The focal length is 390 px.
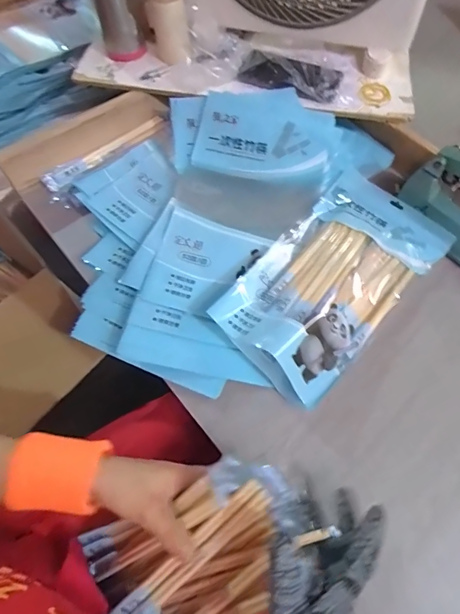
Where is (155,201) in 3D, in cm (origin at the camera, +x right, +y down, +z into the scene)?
(-10.8, -15.7, 57.2)

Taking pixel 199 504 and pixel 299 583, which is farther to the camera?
pixel 199 504

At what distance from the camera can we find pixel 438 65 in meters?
1.65

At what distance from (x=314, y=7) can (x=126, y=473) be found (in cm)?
70.0

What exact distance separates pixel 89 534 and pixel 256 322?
0.28 metres

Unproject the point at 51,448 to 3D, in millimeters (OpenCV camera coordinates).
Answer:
(-160, 126, 393)

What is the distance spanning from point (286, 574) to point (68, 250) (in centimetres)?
45.7

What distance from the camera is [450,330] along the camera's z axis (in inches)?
19.32

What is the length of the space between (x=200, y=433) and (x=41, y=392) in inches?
9.34

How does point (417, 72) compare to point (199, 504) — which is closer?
point (199, 504)

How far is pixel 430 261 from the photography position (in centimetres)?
52.2

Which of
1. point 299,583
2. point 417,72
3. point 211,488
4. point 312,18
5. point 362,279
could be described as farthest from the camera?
point 417,72

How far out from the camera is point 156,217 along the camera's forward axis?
1.821 feet

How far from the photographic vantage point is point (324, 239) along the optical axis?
20.31 inches

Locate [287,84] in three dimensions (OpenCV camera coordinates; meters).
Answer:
(0.091, -0.352, 0.570)

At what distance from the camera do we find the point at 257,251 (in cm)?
52.8

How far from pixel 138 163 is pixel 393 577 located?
1.982 feet

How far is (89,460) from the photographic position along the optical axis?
0.40 metres

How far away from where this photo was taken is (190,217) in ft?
1.78

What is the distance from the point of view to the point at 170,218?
0.54 metres

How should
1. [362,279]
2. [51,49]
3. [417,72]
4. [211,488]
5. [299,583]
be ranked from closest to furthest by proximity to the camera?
[299,583] < [211,488] < [362,279] < [51,49] < [417,72]

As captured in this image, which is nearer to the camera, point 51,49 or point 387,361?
point 387,361

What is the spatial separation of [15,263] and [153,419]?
0.59 m
